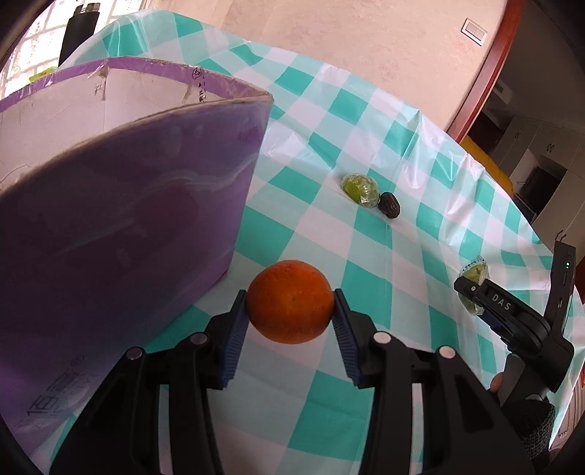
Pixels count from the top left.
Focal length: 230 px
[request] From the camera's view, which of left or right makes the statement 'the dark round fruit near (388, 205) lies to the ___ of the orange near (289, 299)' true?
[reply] right
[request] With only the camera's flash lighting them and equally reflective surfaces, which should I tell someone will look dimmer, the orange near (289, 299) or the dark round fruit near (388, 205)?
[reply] the dark round fruit
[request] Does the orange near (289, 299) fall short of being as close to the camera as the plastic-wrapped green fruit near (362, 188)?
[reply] no
